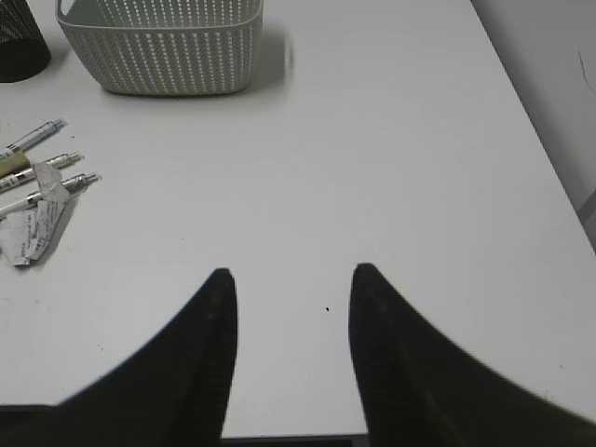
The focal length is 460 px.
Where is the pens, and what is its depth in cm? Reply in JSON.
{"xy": [23, 175], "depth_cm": 43.5}
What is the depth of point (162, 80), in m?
0.490
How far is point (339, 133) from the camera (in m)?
0.477
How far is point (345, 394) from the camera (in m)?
0.322
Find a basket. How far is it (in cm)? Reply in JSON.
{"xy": [163, 47], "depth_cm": 45.3}
